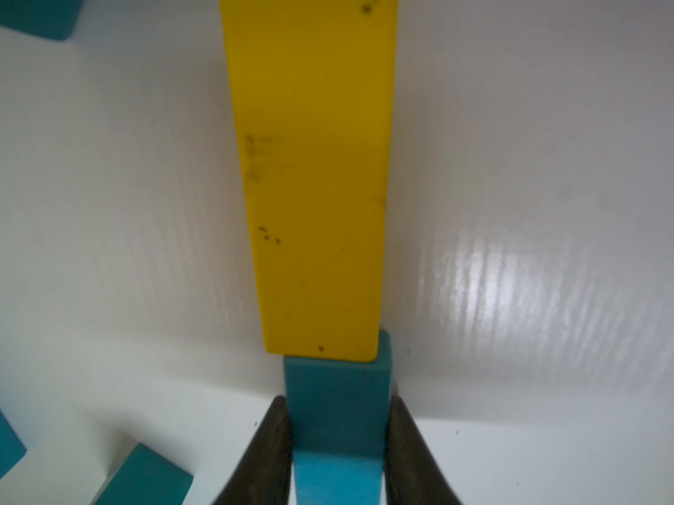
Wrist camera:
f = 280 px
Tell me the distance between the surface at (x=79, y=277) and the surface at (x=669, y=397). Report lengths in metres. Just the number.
0.181
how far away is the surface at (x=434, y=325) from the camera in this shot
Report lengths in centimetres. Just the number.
8.2
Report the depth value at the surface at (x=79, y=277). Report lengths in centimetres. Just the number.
9.0
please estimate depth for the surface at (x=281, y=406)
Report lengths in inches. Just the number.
3.4
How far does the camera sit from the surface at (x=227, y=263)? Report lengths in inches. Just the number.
3.2
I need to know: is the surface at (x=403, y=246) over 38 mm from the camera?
yes
